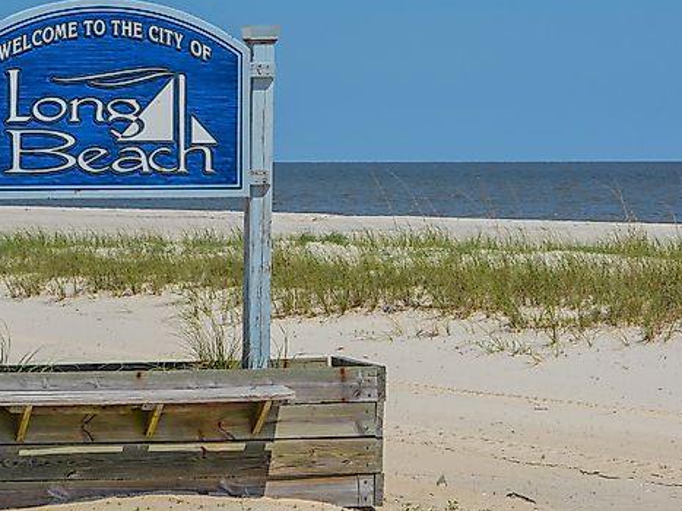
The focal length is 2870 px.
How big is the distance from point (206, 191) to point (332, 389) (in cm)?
117

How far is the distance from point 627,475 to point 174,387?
11.5 ft

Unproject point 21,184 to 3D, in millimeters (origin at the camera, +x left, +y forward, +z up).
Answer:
(1536, 13834, 341)

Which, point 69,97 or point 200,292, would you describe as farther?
point 200,292

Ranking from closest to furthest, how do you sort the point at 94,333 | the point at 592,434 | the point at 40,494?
the point at 40,494
the point at 592,434
the point at 94,333

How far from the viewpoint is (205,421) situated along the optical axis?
1364 cm

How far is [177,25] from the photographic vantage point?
14177 mm

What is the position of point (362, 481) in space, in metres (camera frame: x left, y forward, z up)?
(-0.11, 13.88, -1.09)

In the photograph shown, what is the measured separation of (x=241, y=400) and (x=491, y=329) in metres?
10.1

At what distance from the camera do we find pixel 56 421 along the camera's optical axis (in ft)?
43.8

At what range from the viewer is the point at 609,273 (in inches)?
1011

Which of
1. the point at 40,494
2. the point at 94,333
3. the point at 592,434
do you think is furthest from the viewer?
the point at 94,333

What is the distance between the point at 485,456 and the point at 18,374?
4408 mm

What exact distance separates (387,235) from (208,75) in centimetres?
2635

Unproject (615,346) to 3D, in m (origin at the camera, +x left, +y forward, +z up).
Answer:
(-2.08, 21.79, -0.69)

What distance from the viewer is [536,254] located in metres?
30.2

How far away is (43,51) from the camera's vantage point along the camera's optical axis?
545 inches

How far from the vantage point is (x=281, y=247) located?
33.7 m

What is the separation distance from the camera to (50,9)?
1385 centimetres

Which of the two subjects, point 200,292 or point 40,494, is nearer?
point 40,494

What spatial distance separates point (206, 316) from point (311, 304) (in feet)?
3.17

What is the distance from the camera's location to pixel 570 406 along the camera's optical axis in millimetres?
19447

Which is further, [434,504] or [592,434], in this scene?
[592,434]
